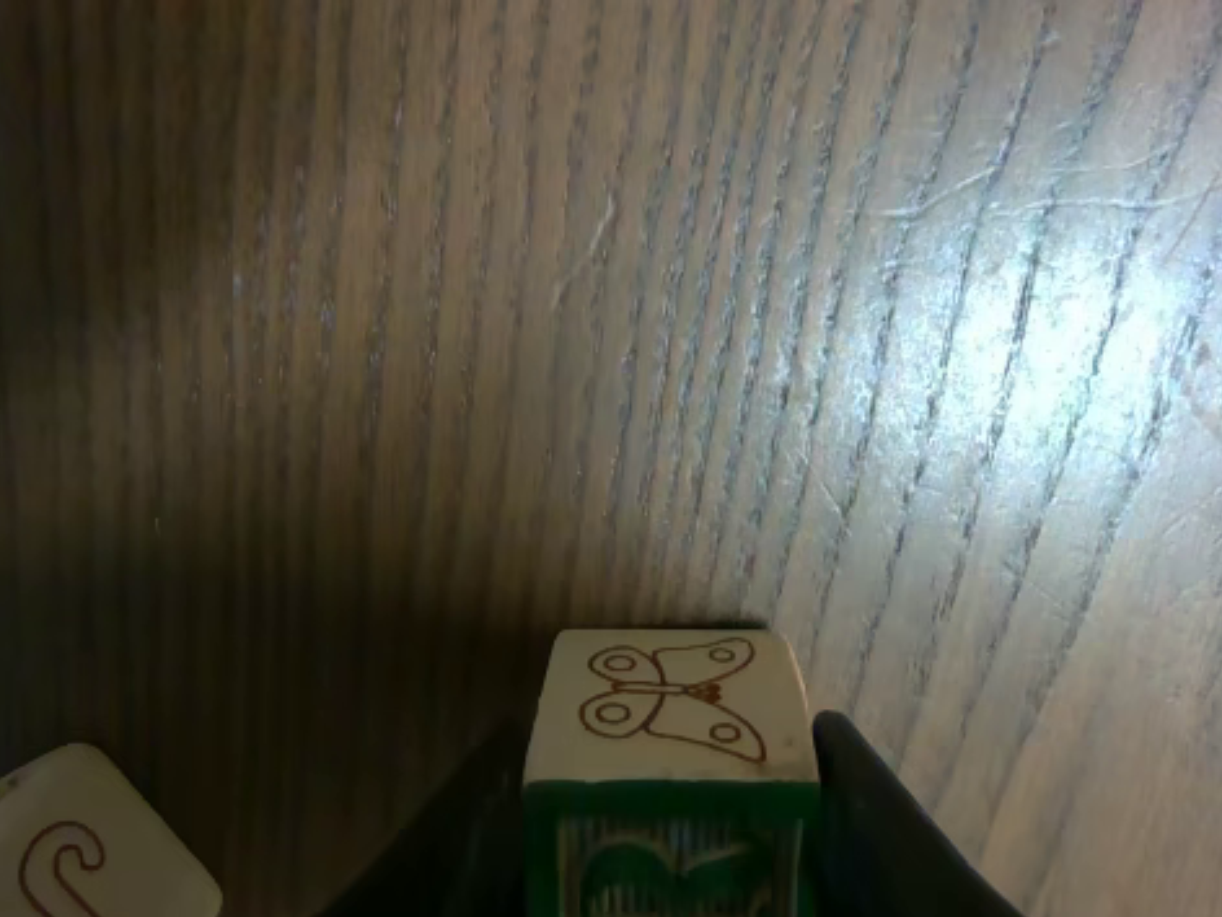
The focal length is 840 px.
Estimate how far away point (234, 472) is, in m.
0.096
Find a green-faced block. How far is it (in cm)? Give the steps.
Position in the image: (674, 778)
Endpoints: (526, 781), (816, 781)
Size in the image = 816 - 526 = 290 px
Actual size: about 2.6 cm
Depth = focal length * actual size / size in the image = 840 * 2.6 / 290 = 7.5 cm
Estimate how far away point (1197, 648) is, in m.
0.114
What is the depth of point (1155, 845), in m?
0.122
